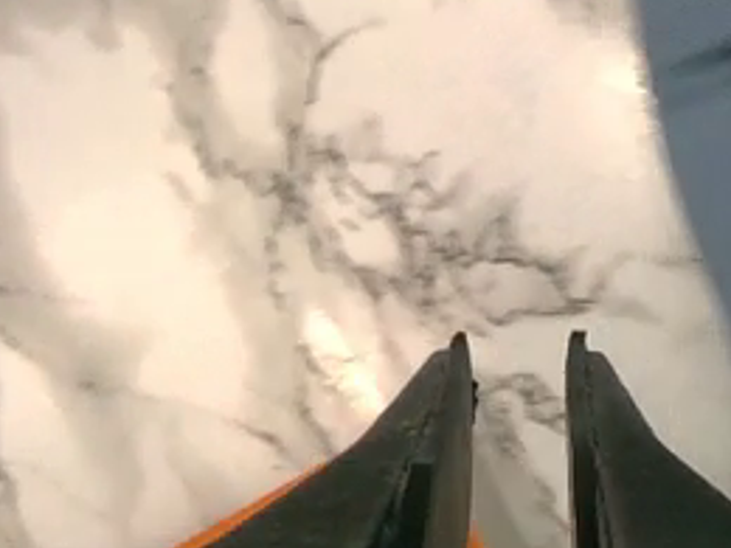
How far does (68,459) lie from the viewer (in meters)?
0.294

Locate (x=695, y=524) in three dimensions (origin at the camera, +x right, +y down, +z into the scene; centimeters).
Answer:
(2.6, 2.0, 8.6)

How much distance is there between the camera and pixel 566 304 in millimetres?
244

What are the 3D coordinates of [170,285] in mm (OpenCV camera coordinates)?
(-48, 3, 291)

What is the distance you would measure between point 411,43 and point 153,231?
0.082 m

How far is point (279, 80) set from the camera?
28.7 cm

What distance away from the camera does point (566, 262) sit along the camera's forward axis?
0.806 feet

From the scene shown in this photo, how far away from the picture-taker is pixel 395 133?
0.270 metres

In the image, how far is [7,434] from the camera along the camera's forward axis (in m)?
0.304

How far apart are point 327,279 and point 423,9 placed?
70 mm

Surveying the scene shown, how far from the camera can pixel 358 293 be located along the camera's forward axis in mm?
267

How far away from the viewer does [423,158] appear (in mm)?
266

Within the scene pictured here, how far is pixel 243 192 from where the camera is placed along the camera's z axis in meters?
0.286

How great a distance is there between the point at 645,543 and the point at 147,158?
237 millimetres

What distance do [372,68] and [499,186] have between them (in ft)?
0.154

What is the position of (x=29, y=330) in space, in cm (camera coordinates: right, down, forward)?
(-8.5, 1.4, 30.7)
